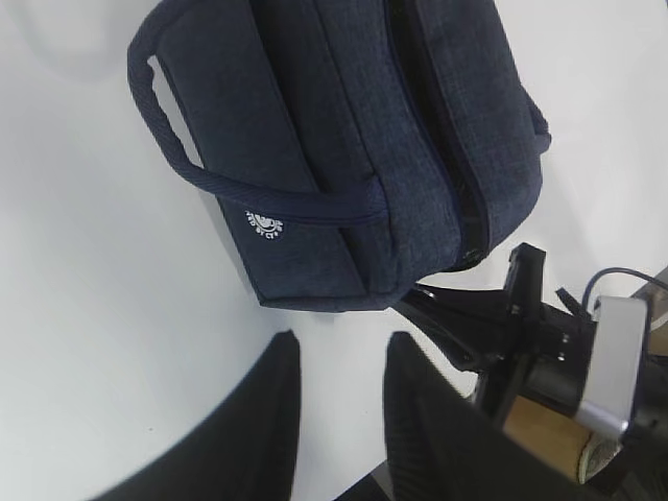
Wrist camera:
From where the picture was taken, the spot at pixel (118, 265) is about 34.5 cm away.
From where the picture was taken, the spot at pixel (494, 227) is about 28.8 cm away.
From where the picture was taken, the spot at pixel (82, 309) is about 33.3 cm away.
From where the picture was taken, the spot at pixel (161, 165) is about 36.2 cm away.
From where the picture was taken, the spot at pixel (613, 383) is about 28.0 cm away.
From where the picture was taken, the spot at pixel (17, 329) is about 31.6 cm away.
